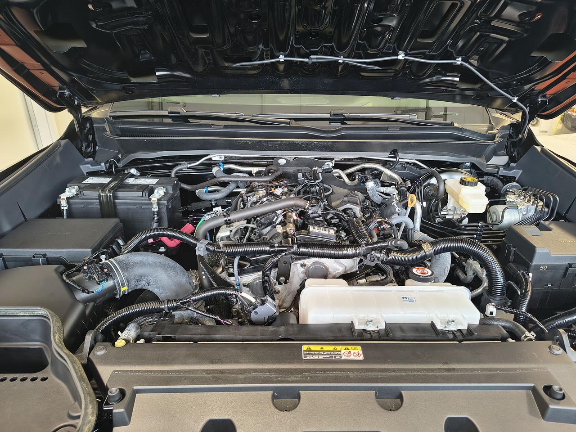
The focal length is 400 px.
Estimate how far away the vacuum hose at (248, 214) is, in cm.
106.0
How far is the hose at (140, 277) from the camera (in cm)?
93.4
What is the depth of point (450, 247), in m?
0.899
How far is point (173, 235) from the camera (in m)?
0.968
